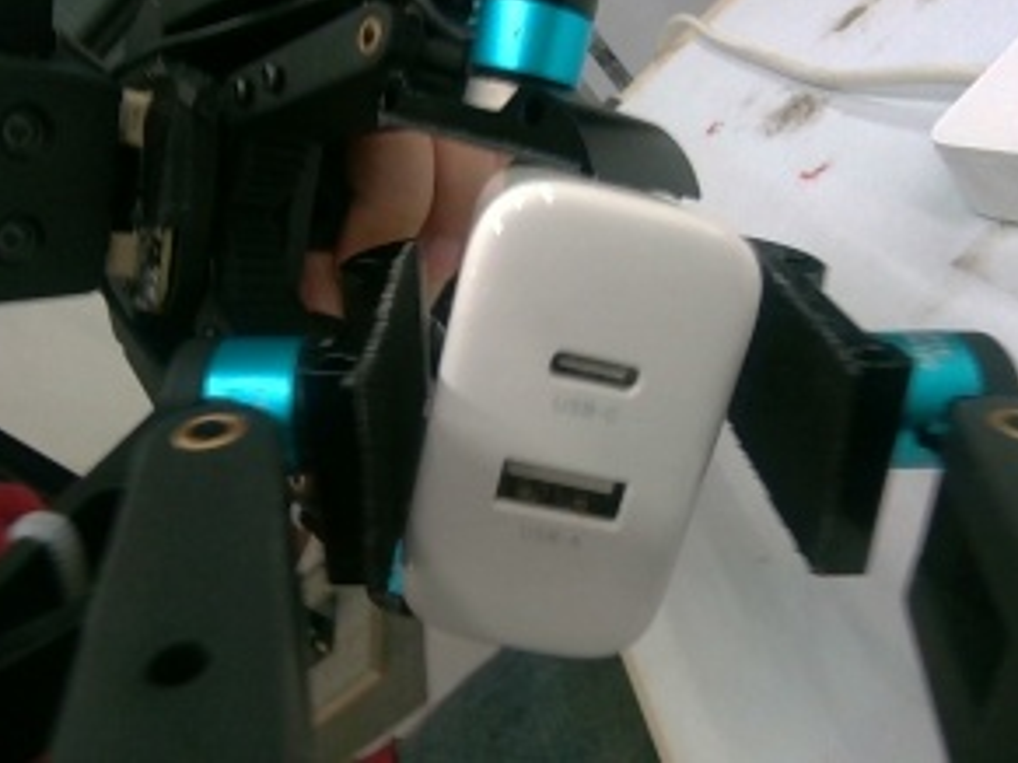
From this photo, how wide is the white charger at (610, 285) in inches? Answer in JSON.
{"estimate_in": 1.3}
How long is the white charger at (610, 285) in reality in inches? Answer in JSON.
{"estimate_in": 2.2}
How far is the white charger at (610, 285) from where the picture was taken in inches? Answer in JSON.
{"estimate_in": 3.4}
